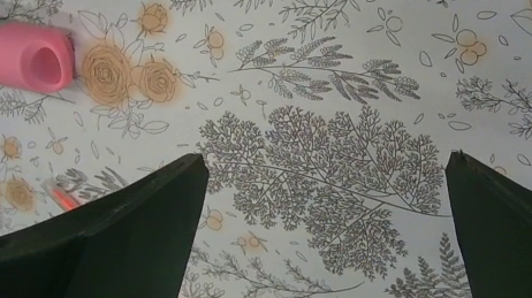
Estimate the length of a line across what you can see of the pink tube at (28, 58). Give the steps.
Physical span ≈ 3.9 cm
Endpoints: (24, 87), (34, 25)
Apparent span = √((34 − 24)² + (87 − 25)²) = 63 px
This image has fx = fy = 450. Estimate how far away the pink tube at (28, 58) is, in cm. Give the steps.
Distance = focal length × physical span ÷ apparent span = 450 × 3.9 ÷ 63 = 27.9 cm
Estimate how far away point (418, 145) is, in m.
0.24
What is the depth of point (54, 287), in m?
0.07
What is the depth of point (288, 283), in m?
0.29
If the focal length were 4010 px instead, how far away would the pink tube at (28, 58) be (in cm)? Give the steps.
Distance = focal length × physical span ÷ apparent span = 4010 × 3.9 ÷ 63 = 248.2 cm
